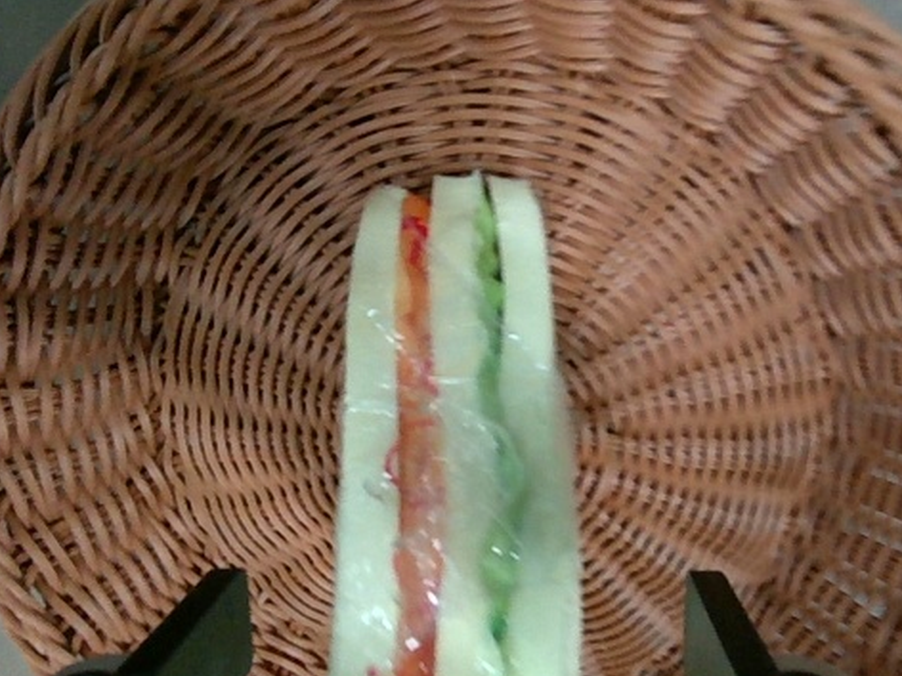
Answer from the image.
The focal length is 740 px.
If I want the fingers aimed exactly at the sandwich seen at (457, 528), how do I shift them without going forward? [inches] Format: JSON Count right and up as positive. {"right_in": -0.1, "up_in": 0.7}
